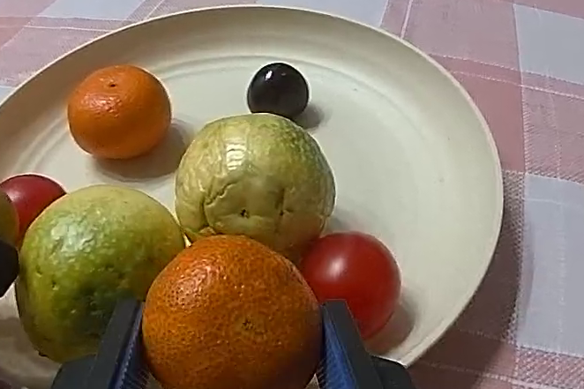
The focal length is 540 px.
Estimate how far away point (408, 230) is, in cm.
18.6
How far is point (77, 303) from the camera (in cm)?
13.6
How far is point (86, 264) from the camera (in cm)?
13.8
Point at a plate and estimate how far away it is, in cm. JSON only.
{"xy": [404, 138], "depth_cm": 21.7}
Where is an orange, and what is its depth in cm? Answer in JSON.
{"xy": [232, 337], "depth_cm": 10.3}
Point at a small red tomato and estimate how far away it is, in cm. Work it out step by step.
Position in the image: (345, 265)
Opposite edges: (314, 241), (395, 309)
Size in the image = sqrt((395 - 314)^2 + (309 - 241)^2) = 106 px
Actual size: about 3.1 cm
Depth = focal length * actual size / size in the image = 540 * 3.1 / 106 = 15.8 cm
